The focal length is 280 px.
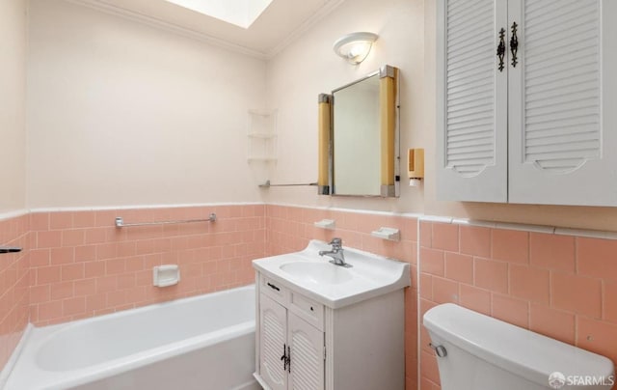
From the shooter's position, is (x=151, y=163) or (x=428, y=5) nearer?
(x=428, y=5)

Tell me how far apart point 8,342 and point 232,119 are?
202 cm

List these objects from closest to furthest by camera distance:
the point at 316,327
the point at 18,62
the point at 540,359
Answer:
1. the point at 540,359
2. the point at 316,327
3. the point at 18,62

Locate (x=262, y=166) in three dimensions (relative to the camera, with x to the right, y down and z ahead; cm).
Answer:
(-45, -28, 277)

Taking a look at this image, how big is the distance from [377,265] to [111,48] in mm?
2375

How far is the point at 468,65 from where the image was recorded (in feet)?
3.45

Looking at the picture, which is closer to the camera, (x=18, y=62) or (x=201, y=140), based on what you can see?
(x=18, y=62)

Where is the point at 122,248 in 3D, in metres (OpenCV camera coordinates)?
(-1.38, 0.40, 2.11)

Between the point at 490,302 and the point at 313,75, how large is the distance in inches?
72.0

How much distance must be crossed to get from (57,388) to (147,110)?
70.0 inches

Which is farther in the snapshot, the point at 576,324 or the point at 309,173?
the point at 309,173

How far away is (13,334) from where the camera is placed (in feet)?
4.97

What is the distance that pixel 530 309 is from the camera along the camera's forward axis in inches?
40.5

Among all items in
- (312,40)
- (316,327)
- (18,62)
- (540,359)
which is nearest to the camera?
(540,359)

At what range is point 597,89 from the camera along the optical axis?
78 cm

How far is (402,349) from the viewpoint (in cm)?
146

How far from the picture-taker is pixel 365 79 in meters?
1.72

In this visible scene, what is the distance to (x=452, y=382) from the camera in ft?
3.36

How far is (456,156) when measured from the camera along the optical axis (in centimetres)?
108

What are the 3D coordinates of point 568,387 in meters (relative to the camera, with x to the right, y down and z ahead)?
(0.69, 0.51, 0.76)

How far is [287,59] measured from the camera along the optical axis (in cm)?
249

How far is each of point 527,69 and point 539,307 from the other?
0.81 metres

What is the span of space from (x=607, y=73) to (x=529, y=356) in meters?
0.83
